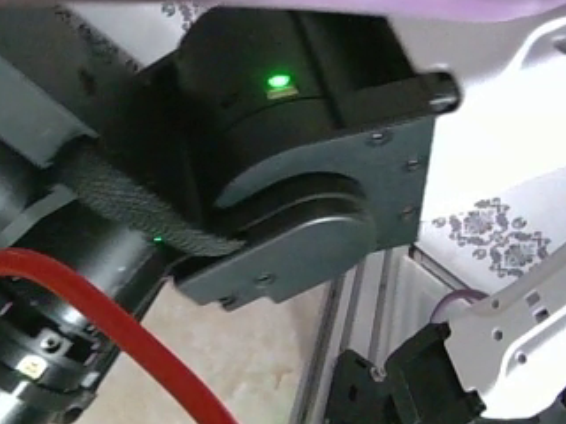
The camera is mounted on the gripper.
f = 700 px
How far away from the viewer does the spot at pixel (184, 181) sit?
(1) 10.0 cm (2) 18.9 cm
(2) 18.9 cm

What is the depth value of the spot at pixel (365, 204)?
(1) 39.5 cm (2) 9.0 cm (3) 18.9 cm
(3) 18.9 cm

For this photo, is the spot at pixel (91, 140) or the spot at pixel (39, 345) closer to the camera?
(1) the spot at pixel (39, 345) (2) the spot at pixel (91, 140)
(2) the spot at pixel (91, 140)

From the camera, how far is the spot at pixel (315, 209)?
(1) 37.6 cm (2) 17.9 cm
(2) 17.9 cm

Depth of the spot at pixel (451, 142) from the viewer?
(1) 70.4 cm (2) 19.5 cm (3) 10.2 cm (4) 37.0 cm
(2) 19.5 cm

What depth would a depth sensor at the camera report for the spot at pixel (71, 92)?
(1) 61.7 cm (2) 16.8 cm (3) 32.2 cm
(2) 16.8 cm

